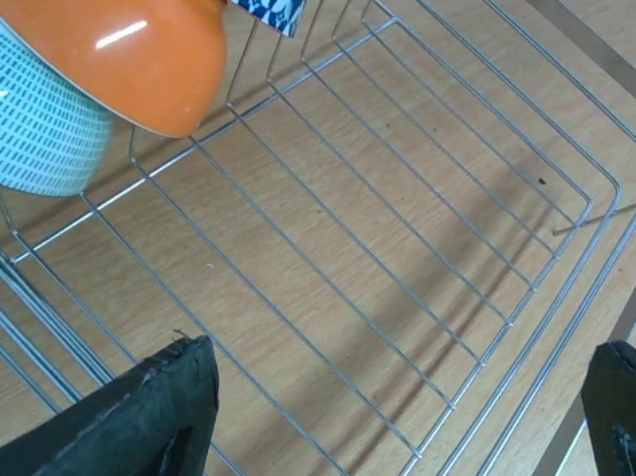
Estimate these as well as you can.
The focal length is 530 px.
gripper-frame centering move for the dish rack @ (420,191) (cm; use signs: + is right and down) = [1.1, 8.6]
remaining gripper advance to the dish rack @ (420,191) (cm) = 24.4
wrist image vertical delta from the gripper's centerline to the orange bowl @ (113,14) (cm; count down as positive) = -4.5
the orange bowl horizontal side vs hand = left
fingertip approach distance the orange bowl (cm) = 12.5
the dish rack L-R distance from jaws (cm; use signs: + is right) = 1.1
